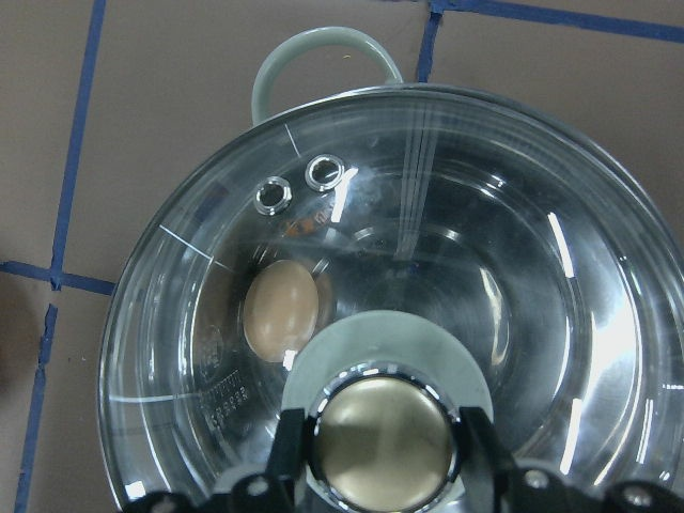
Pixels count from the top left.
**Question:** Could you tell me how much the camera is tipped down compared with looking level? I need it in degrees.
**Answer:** ~82 deg

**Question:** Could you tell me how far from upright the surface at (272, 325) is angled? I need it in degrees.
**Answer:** ~70 deg

